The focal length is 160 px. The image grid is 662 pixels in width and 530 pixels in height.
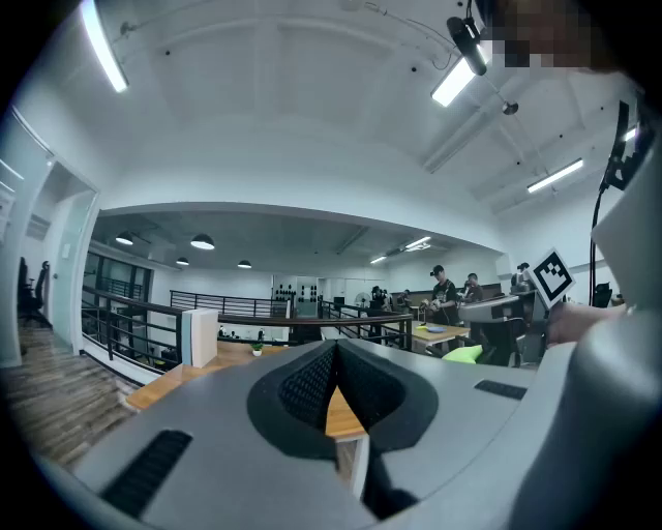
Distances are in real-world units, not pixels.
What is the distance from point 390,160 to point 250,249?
5842 millimetres

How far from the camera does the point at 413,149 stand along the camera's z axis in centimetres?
214.3

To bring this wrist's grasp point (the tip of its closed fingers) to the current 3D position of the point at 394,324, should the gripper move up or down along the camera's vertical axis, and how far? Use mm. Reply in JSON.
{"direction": "down", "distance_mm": 916}

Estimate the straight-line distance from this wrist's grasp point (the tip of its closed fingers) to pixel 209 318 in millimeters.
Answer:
1081

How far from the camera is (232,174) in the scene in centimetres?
148.6

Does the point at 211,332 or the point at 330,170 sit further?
the point at 330,170

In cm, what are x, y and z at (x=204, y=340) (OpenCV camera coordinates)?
(-76.2, 45.9, 72.0)

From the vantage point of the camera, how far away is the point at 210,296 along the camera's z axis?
5.353m

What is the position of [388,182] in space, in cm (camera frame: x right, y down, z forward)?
(80.2, -115.5, 203.2)

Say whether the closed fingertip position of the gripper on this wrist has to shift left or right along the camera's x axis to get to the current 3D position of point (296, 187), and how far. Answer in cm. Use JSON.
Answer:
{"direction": "left", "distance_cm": 41.7}

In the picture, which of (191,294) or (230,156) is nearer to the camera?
(230,156)

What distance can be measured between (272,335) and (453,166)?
6.749 metres

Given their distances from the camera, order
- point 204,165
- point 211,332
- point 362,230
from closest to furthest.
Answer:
point 211,332
point 204,165
point 362,230

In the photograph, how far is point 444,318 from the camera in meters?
2.184

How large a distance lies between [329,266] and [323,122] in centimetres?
510.6

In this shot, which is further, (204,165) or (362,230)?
(362,230)

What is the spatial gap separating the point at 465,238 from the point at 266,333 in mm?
6179

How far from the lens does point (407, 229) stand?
204.3 centimetres

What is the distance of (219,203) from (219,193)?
0.126m

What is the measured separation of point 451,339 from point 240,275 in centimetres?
682.1

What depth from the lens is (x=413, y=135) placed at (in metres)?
1.896

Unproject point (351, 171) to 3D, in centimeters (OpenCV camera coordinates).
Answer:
(24.8, -122.2, 190.0)

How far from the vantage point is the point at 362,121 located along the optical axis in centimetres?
182.2

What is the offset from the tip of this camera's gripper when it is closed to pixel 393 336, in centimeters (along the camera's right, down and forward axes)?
(71.8, 82.8, 158.2)

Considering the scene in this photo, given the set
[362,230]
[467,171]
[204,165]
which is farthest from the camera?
[362,230]

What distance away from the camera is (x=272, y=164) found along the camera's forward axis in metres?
1.634

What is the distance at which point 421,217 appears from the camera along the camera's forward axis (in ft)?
6.754
